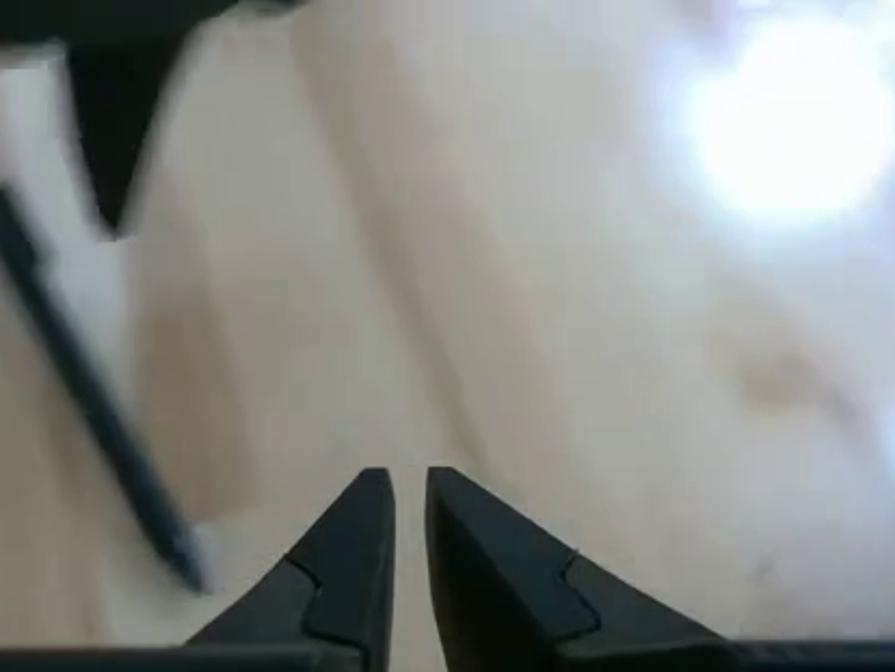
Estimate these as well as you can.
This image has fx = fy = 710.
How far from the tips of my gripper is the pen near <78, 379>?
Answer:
11.1 centimeters
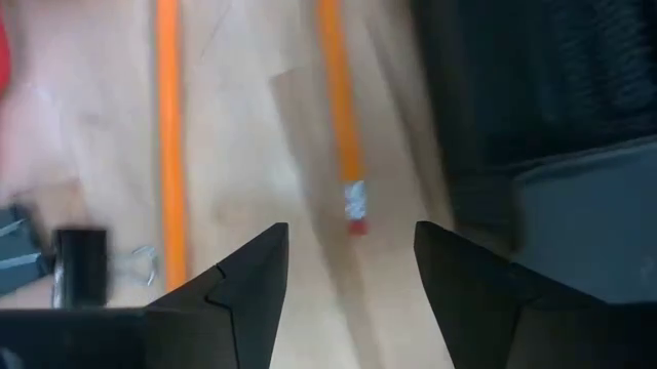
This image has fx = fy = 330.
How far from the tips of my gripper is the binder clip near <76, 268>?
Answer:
11.0 centimeters
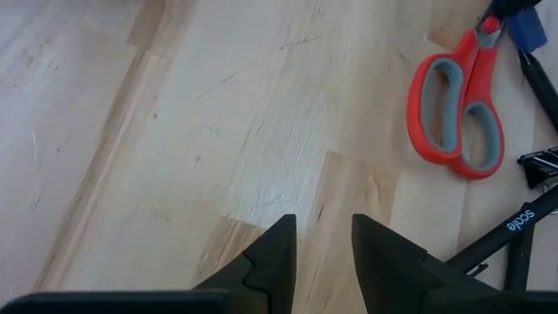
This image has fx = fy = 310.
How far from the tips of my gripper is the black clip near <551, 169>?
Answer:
16.1 centimeters
